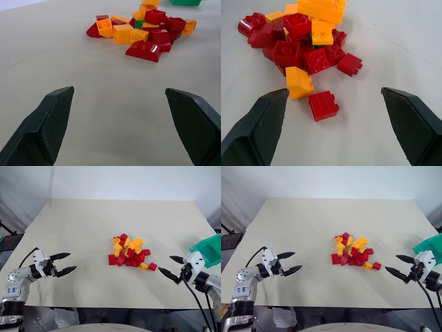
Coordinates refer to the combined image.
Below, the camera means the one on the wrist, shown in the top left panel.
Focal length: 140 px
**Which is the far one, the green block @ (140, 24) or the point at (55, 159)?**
green block @ (140, 24)

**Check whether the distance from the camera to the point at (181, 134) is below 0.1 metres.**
yep

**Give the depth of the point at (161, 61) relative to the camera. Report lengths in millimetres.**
233

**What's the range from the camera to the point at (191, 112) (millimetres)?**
71

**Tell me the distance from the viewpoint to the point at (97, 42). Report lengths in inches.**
11.3

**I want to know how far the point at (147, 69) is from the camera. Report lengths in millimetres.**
216

